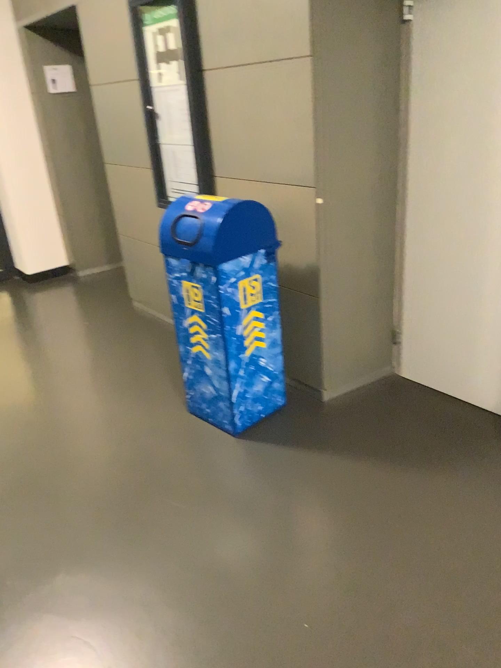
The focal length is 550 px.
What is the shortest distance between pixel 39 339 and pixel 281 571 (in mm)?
2688

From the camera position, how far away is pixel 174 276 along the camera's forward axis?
2.54m

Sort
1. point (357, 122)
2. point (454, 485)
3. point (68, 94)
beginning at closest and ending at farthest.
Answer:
point (454, 485)
point (357, 122)
point (68, 94)

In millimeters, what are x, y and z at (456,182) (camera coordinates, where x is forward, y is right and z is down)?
(2387, 893, -621)

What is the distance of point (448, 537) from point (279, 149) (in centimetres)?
174

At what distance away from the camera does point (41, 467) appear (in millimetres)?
2525

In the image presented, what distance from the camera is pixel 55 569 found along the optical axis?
6.40 feet

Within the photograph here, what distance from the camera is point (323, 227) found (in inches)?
97.0

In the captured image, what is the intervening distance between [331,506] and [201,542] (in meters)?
0.52

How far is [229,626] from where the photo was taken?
1.69 m

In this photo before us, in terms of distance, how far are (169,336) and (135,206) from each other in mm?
946

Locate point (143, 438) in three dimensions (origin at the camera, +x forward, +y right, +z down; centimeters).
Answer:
(268, -51, 54)

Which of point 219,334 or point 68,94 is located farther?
point 68,94

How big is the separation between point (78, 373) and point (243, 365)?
4.32 feet

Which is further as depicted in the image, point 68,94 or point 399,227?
point 68,94

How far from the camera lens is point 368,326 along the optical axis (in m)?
2.81

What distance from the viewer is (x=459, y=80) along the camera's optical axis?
2248mm

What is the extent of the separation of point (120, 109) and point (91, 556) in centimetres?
274

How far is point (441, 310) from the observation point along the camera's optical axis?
105 inches

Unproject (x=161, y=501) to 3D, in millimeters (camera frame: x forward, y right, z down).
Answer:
(2242, -355, 706)

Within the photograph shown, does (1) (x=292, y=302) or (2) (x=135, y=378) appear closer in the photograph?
(1) (x=292, y=302)

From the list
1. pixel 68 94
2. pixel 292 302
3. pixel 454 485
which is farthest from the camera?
pixel 68 94

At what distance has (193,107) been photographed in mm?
2916
